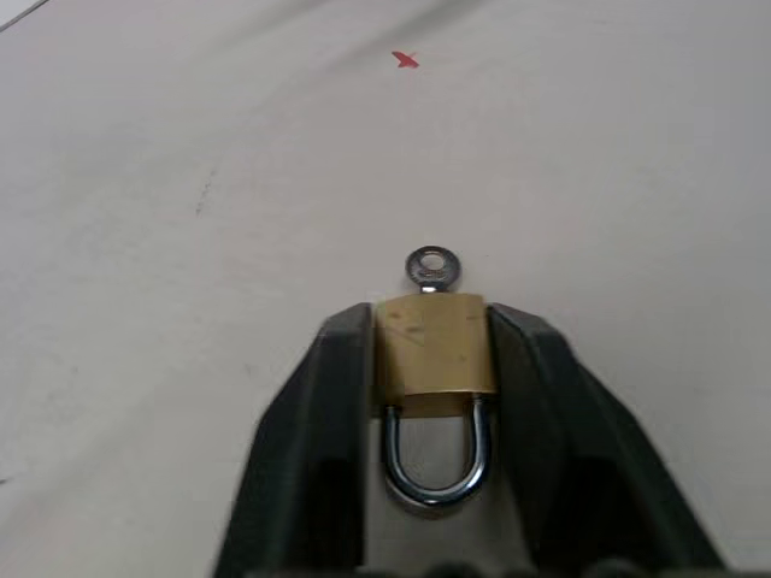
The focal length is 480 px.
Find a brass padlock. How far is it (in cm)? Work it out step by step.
Pixel: (435, 364)
Endpoints: (424, 246), (445, 504)
Size in the image = sqrt((445 - 424)^2 + (504 - 246)^2) = 259 px
Real size ≈ 5.4 cm
Depth = focal length * real size / size in the image = 480 * 5.4 / 259 = 10.0 cm
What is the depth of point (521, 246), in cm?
11.0
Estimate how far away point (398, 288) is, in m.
0.105
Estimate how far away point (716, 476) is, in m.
0.081
